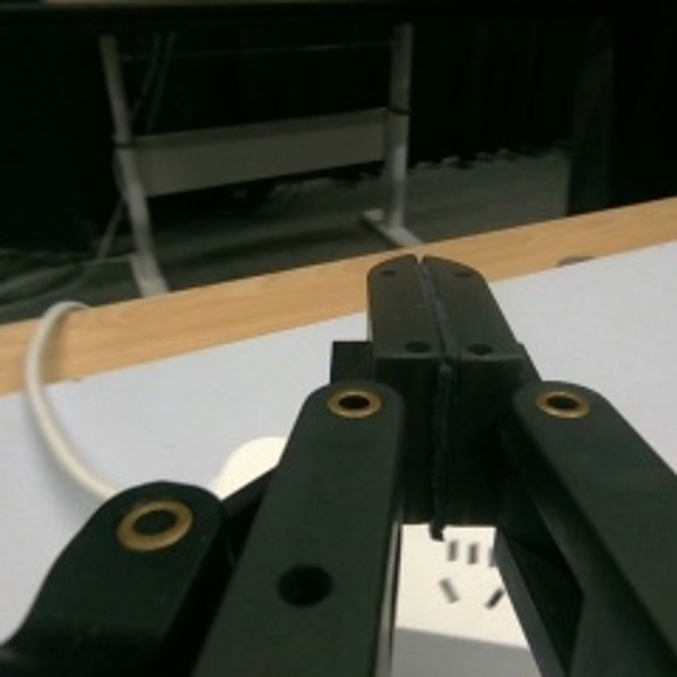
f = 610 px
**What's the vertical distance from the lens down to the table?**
The camera is at 19.7 cm.

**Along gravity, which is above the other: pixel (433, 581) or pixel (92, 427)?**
It's pixel (433, 581).

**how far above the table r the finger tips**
The tips are 13.2 cm up.

